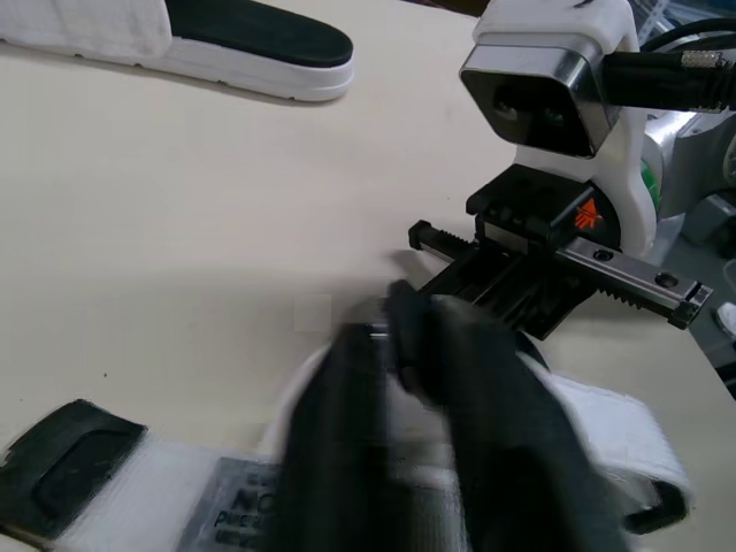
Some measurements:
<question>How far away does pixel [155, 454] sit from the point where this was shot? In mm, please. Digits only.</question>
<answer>83</answer>
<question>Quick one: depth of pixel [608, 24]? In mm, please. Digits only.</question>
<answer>118</answer>
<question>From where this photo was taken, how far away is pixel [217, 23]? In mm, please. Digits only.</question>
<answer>287</answer>
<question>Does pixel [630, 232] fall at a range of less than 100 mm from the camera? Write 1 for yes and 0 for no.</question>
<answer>0</answer>
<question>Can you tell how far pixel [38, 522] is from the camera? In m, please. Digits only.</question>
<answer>0.073</answer>
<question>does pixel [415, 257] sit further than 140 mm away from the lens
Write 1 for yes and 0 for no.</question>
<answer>1</answer>
